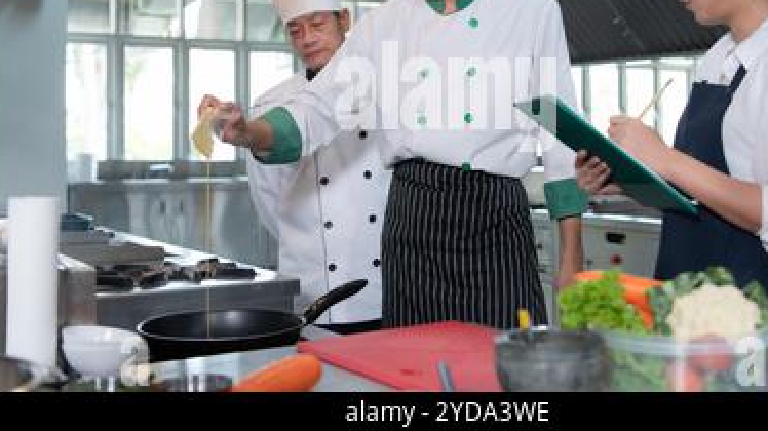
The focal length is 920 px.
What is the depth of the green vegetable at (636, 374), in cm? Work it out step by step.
Opposite edges: (611, 375), (667, 375)
True size ≈ 6.4 cm
Size in pixels = 667 - 611 = 56 px
Distance = focal length * true size / size in pixels = 920 * 6.4 / 56 = 105.1 cm
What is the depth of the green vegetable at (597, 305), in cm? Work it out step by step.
Opposite edges: (558, 320), (648, 326)
True size ≈ 10.9 cm
Size in pixels = sqrt((648 - 558)^2 + (326 - 320)^2) = 90 px
Distance = focal length * true size / size in pixels = 920 * 10.9 / 90 = 111.4 cm
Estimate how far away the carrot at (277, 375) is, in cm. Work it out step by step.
Opposite edges: (235, 383), (318, 383)
True size ≈ 10.5 cm
Size in pixels = 318 - 235 = 83 px
Distance = focal length * true size / size in pixels = 920 * 10.5 / 83 = 116.4 cm
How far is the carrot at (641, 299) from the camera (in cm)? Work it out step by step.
Opposite edges: (648, 277), (648, 326)
True size ≈ 5.9 cm
Size in pixels = 326 - 277 = 49 px
Distance = focal length * true size / size in pixels = 920 * 5.9 / 49 = 110.8 cm
